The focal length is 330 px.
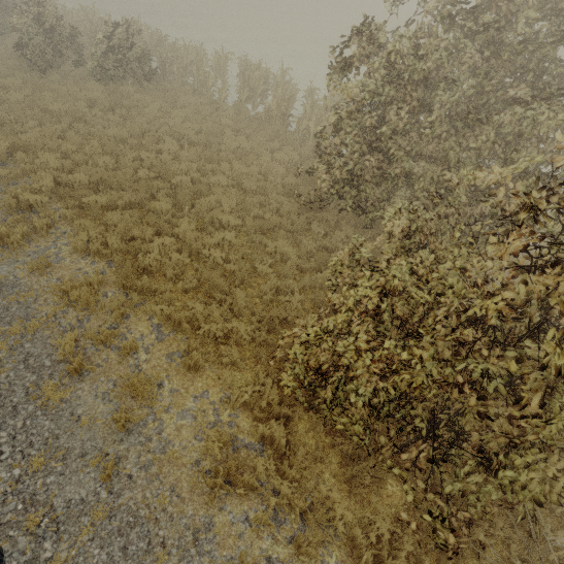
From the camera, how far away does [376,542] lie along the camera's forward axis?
5.10 meters

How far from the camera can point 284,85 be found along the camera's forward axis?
15.3 m

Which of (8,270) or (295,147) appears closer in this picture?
(8,270)

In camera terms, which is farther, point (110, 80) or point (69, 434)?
point (110, 80)

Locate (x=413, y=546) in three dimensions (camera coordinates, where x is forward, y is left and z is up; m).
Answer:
(5.10, -1.89, -3.83)

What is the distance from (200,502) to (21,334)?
4.47 m

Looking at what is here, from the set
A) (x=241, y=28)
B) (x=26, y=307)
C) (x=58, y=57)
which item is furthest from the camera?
(x=241, y=28)

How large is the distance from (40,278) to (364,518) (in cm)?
760

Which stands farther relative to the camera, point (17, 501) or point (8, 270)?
point (8, 270)

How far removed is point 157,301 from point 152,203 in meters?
4.22

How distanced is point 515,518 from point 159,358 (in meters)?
6.40

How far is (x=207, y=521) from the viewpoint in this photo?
4734 millimetres

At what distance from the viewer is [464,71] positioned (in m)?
7.19

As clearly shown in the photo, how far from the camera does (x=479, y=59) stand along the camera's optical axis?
660 cm

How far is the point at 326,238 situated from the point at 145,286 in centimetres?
505

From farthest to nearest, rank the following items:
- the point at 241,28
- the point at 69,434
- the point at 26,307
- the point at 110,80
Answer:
the point at 241,28
the point at 110,80
the point at 26,307
the point at 69,434

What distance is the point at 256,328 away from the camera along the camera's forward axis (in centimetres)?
717

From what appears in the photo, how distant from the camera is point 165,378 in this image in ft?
19.6

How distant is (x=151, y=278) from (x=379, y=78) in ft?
22.0

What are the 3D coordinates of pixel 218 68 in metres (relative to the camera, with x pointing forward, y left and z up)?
(17.84, 3.64, 12.05)

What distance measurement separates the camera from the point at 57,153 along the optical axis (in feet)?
32.7

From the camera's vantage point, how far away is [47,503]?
4.48 meters
